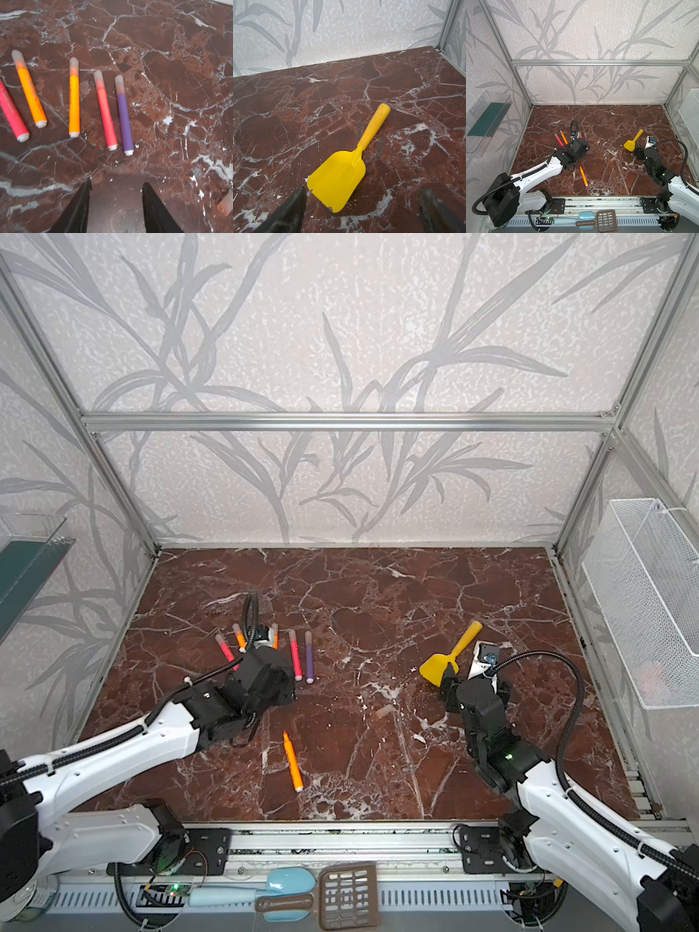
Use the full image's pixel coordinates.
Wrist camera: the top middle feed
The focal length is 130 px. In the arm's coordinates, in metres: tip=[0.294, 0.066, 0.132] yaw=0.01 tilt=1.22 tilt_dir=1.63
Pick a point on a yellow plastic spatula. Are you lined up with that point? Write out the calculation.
Yellow plastic spatula: pixel (340, 177)
Where the gripper would land if lowered straight down: (370, 219)
Gap right in the image ≈ -0.046 m
Gap up in the image ≈ 0.052 m
Image right, in the arm's axes = (cos(yaw), sin(yaw)) = (cos(0.01), sin(0.01)) = (1.000, 0.010)
Image up, in the arm's axes = (-sin(yaw), cos(yaw)) = (-0.010, 1.000)
Move = gap right × image right + gap up × image up = -0.046 × (1.000, 0.010) + 0.052 × (-0.010, 1.000) = (-0.047, 0.052) m
Goal = tip + move = (0.294, 0.066) + (-0.047, 0.052) = (0.247, 0.118) m
Distance to move = √((-0.047)² + 0.052²) = 0.070 m
Lined up (within 0.02 m)? 0.070 ≥ 0.02, so no
